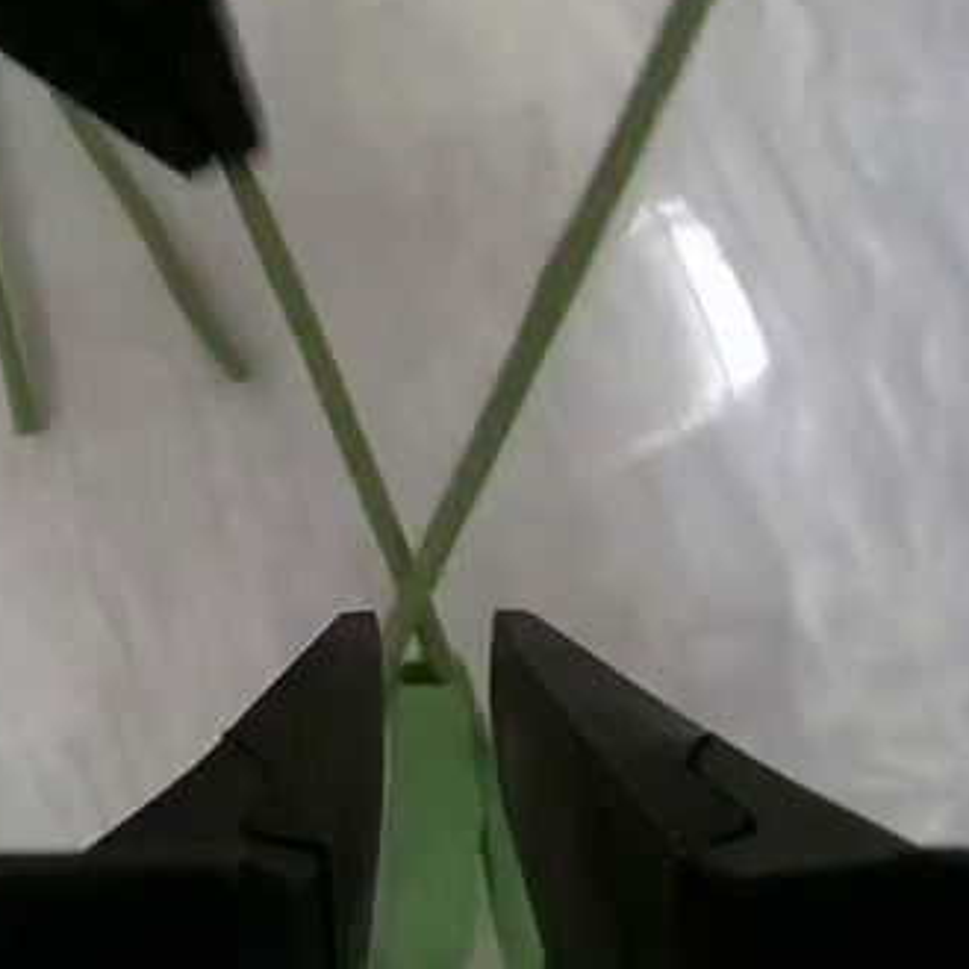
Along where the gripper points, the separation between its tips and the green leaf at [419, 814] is 5.2 centimeters.
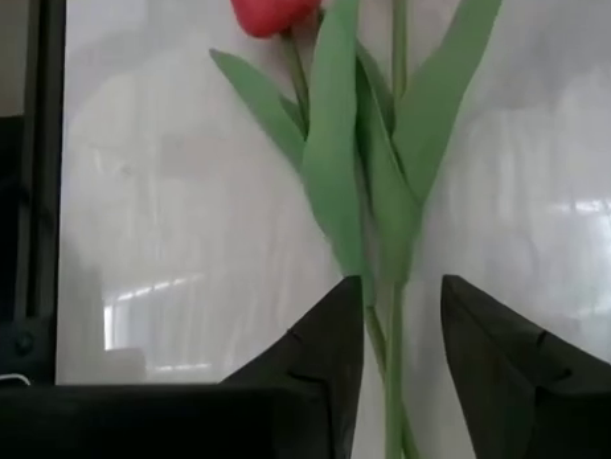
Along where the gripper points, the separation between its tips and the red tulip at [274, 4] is 5.6 centimeters.
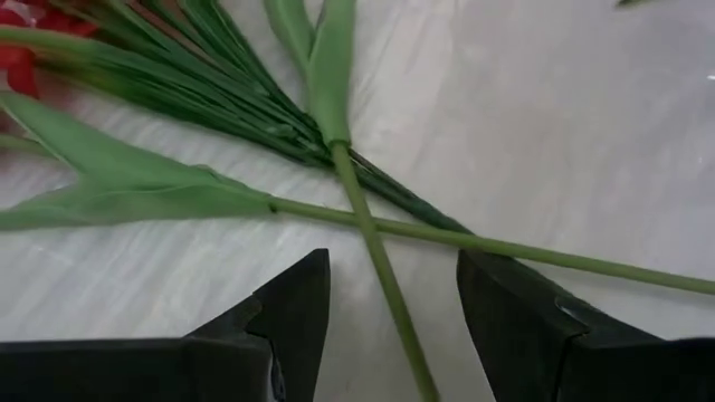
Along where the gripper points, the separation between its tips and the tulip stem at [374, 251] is 0.7 centimeters.
